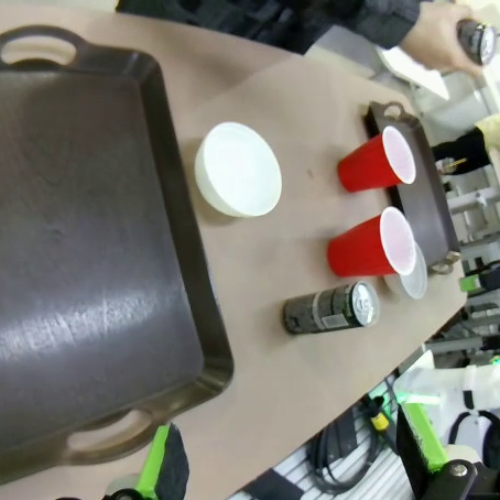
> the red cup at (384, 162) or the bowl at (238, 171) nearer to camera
The bowl is in front.
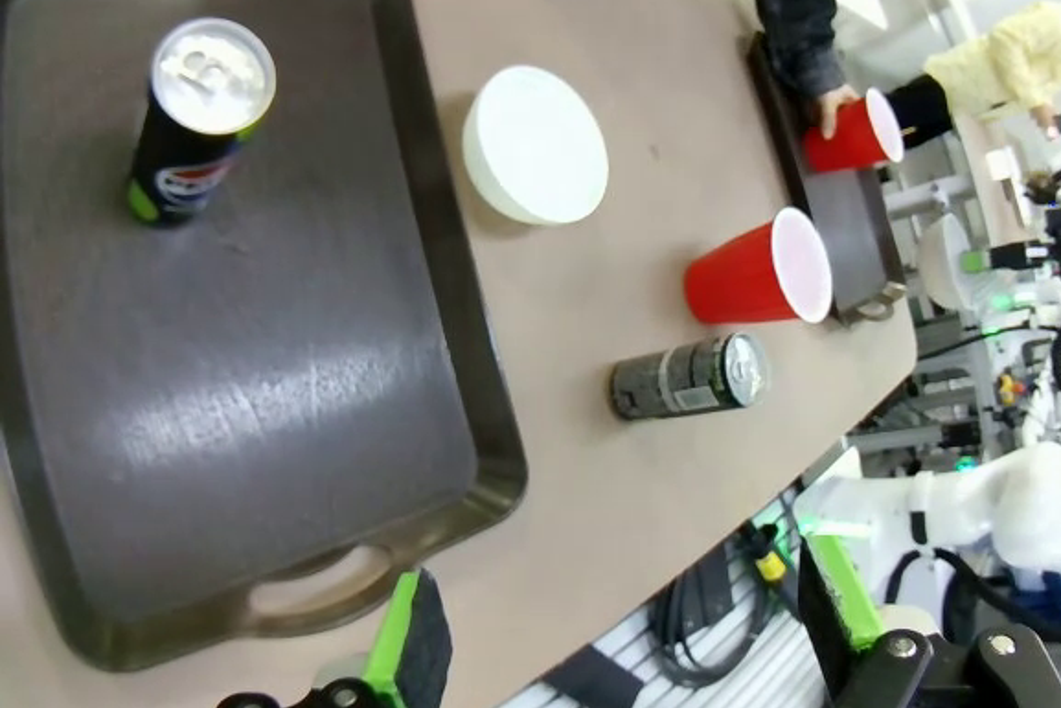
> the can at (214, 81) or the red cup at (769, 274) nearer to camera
The can is in front.
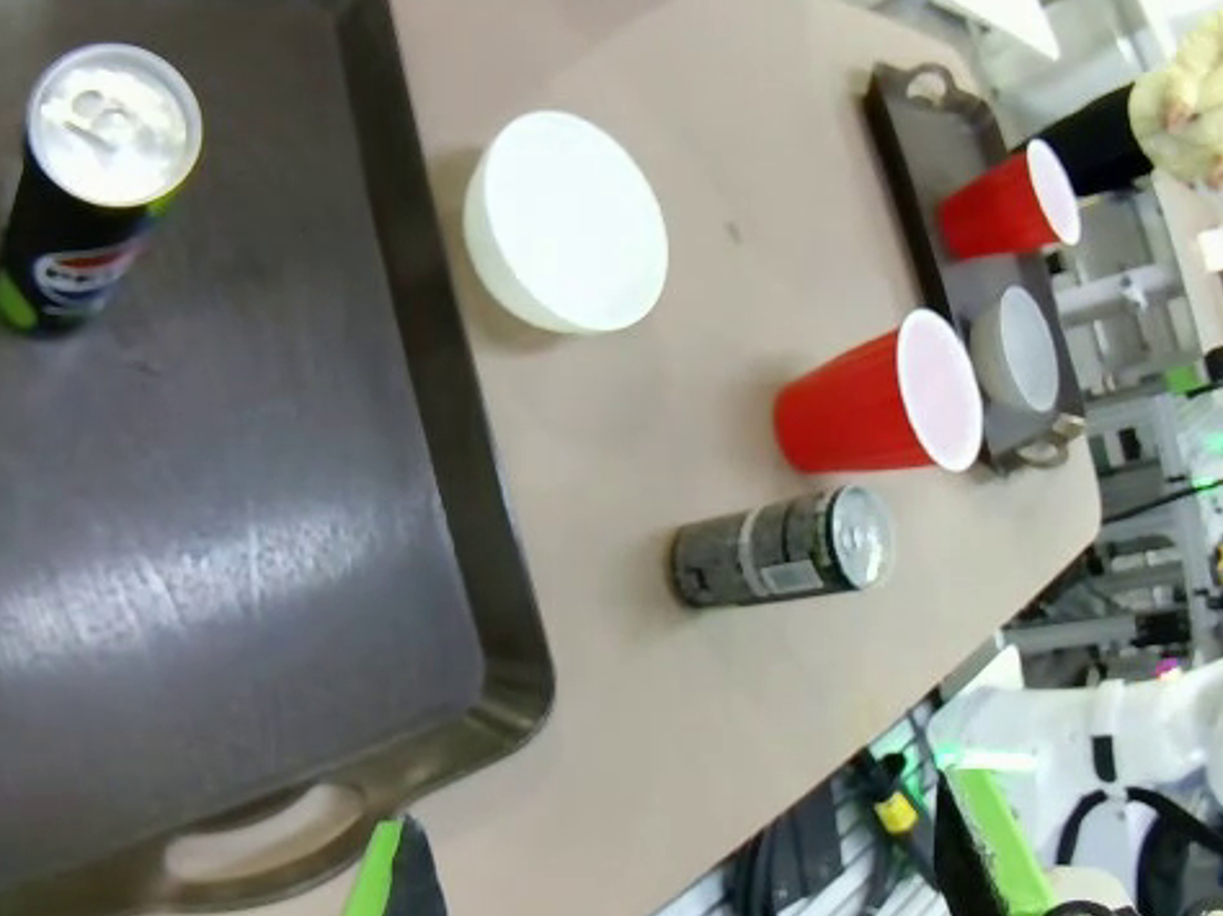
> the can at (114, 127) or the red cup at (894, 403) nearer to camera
The can is in front.
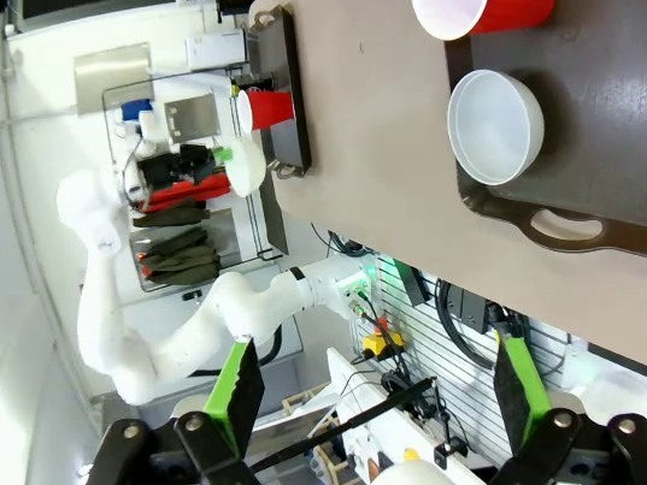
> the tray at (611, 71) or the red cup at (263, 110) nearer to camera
The tray is in front.
